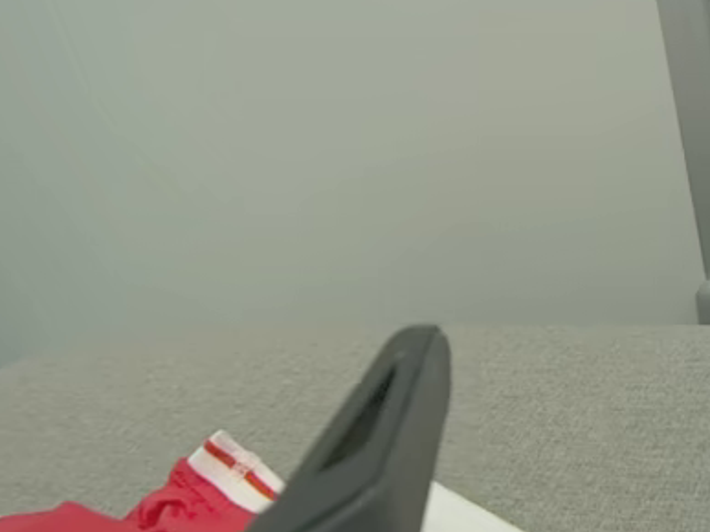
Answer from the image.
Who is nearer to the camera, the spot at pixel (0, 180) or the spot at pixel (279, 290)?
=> The spot at pixel (279, 290).
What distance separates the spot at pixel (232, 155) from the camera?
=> 91.8 centimeters.
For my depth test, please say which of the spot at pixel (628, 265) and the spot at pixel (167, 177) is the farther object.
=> The spot at pixel (167, 177).
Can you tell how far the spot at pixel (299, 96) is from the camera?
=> 83.7 centimeters.
